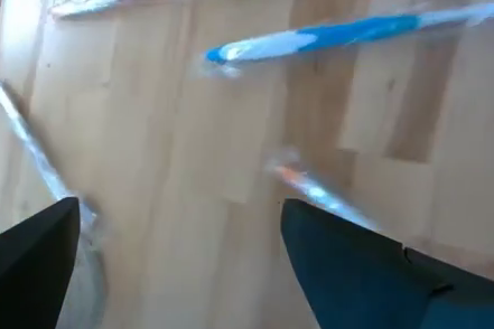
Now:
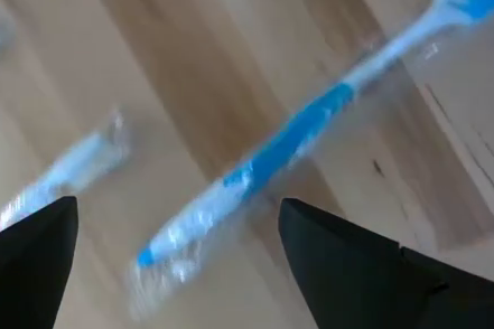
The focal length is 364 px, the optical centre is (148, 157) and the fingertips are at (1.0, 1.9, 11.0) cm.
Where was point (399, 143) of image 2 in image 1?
[417, 73]
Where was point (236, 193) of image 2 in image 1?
[298, 44]
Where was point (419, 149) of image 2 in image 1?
[425, 84]
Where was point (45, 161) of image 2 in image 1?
out of view
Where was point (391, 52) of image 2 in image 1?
[465, 12]
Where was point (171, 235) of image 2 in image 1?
[238, 49]
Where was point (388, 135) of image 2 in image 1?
[414, 64]
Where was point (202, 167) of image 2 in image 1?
[291, 16]
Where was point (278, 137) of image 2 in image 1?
[351, 22]
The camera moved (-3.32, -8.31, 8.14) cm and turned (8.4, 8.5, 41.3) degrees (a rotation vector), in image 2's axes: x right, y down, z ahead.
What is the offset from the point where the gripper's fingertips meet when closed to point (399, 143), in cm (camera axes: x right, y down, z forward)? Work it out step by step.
Same point in image 1: (417, 73)
Lens distortion: small
Without the rotation = (417, 73) rotated by (-8.4, -8.5, -41.3) degrees = (247, 8)
Shift in x = 247 - 399 = -152 px
Pixels from centre = 247 - 148 = 99 px
Depth = (focal length · move right - pixels from centre · move ahead) / shift = (364 · (-3.32) - 99 · 8.14) / (-152) = (-1208.48 - 805.86) / (-152) = -2014.34 / (-152) = 13.3 cm
Right of the camera = (x - centre x) · depth / focal length = (399 - 148) · 13.3 / 364 = 9.2 cm
Down from the camera = (y - centre y) · depth / focal length = (143 - 157) · 13.3 / 364 = -0.5 cm
Offset = (right, down, depth) - fingertips = (9.2, -0.5, 13.3) - (1.0, 1.9, 11.0) = (8.2, -2.4, 2.3) cm
Between the fingers? no
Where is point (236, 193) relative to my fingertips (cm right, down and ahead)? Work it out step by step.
Same point in image 1: (298, 44)
Lens distortion: small
Without the rotation = (298, 44) rotated by (-8.4, -8.5, -41.3) degrees = (153, 52)
Shift in y = 52 - 193 = -141 px
Pixels from centre = 52 - 157 = -105 px
Depth = (focal length · move down - pixels from centre · move ahead) / shift = (364 · (-8.31) - (-105) · 8.14) / (-141) = (-3024.84 - (-854.7)) / (-141) = -2170.14 / (-141) = 15.4 cm
Right of the camera = (x - centre x) · depth / focal length = (236 - 148) · 15.4 / 364 = 3.7 cm
Down from the camera = (y - centre y) · depth / focal length = (193 - 157) · 15.4 / 364 = 1.5 cm
Offset = (right, down, depth) - fingertips = (3.7, 1.5, 15.4) - (1.0, 1.9, 11.0) = (2.7, -0.4, 4.4) cm
Between the fingers? no
